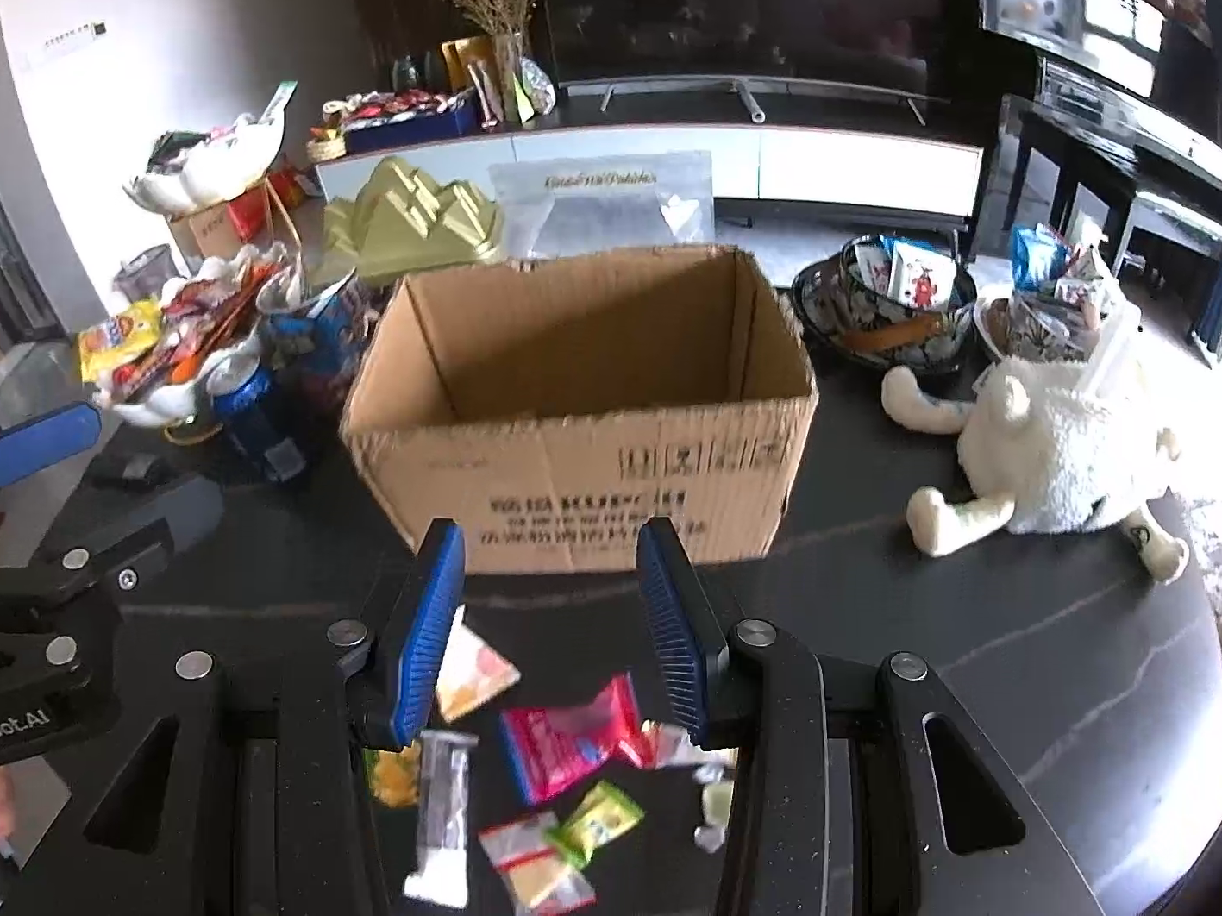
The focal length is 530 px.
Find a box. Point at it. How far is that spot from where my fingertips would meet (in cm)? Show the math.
Where the fingertips would meet: at (555, 534), depth: about 12.9 cm
Box: at (636, 345), depth: about 38.2 cm
Forward = object depth - fingertip depth = 38.2 - 12.9 = 25.3 cm
Right of the fingertips: about 6.0 cm
Down from the fingertips: about -6.8 cm
Straight-line distance = sqrt(forward^2 + right^2 + down^2) = sqrt(25.3^2 + 6.0^2 + (-6.8)^2) = 26.9 cm
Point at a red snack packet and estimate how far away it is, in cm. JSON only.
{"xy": [554, 746], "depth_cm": 23.3}
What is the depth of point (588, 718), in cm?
24.5
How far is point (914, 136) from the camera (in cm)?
102.3
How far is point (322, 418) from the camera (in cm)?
46.4
